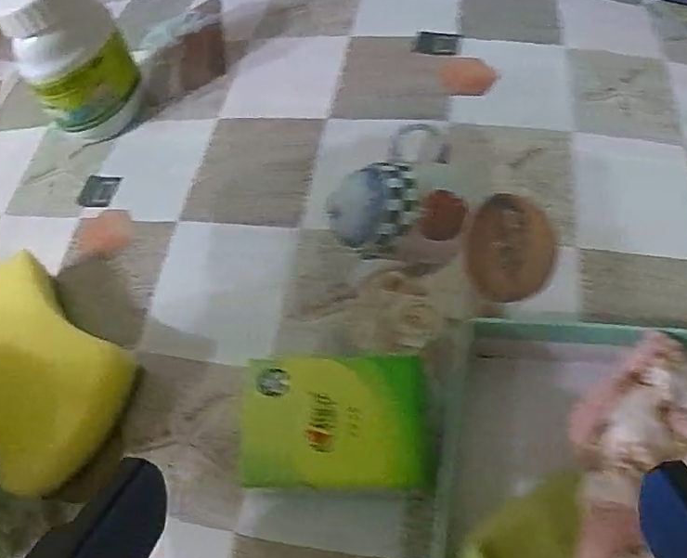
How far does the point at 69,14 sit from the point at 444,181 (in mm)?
205

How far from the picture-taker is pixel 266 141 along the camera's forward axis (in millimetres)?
286

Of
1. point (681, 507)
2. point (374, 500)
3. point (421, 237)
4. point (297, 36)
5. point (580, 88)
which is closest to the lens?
point (681, 507)

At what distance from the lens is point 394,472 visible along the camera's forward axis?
0.587ft

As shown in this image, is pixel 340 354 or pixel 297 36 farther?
pixel 297 36

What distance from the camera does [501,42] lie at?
299 millimetres

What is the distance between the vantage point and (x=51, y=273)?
268mm

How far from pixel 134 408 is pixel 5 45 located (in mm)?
332

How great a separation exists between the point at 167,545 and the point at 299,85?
23.8 centimetres

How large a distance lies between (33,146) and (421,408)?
0.29 m

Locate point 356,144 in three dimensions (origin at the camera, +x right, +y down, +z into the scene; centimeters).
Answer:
(0.6, -6.6, 27.7)

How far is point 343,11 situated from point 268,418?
25.7 centimetres

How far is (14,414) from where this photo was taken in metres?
0.20

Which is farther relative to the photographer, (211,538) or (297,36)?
(297,36)

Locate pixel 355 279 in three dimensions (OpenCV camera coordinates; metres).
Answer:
(0.005, 0.000, 0.242)

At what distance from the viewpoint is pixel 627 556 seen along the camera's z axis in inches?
5.04

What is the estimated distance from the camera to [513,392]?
205 mm

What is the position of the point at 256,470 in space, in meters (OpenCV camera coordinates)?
(-0.031, 0.065, 0.187)

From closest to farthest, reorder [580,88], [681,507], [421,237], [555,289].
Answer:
[681,507] < [555,289] < [421,237] < [580,88]

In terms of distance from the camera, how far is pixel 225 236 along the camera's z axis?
0.26 meters

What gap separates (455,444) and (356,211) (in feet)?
0.40

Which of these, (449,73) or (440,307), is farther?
(449,73)

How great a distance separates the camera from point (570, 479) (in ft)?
0.52
